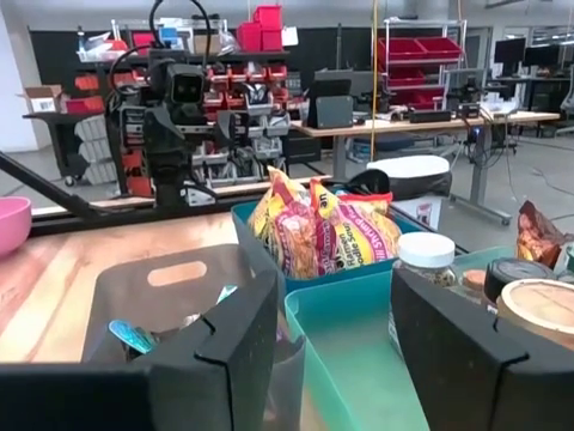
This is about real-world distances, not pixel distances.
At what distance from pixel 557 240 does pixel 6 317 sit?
1.867ft

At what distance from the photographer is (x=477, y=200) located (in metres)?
3.013

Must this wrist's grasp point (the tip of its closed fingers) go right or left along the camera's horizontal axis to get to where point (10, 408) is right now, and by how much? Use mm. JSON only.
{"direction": "left", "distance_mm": 39}

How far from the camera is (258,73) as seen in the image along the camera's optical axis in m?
2.239

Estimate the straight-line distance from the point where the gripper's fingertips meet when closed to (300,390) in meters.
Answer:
0.171

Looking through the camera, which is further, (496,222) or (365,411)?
(496,222)

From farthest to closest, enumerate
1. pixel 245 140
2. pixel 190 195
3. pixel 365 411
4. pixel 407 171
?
pixel 407 171 > pixel 190 195 > pixel 245 140 > pixel 365 411

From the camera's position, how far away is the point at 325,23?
494.0 centimetres

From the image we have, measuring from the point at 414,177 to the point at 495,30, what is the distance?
445.5 cm

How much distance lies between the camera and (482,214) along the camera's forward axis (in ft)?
9.689

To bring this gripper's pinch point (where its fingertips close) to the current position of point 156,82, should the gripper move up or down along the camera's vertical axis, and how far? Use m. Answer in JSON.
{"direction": "up", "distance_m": 0.220}

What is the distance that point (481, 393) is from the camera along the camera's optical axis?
6.2cm

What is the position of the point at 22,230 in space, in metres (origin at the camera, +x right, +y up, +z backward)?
(-0.414, -0.023, -0.611)

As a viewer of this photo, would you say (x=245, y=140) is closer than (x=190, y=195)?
Yes

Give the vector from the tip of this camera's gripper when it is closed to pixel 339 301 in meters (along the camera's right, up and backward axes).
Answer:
(0.034, -0.057, -0.238)

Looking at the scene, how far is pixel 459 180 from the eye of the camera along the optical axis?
3590mm

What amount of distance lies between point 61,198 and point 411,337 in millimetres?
730

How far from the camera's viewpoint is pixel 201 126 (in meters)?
0.566

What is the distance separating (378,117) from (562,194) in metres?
1.945

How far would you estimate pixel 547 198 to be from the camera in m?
3.197

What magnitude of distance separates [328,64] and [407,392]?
5127 mm

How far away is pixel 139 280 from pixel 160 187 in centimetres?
36.4

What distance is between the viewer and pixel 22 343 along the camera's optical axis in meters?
0.399

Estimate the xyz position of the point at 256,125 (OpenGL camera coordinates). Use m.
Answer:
(-0.178, 0.532, -2.296)

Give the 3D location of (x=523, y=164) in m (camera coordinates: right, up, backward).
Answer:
(2.649, 0.571, -4.260)

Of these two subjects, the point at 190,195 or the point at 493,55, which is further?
the point at 493,55

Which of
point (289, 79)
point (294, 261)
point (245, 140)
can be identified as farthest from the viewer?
point (289, 79)
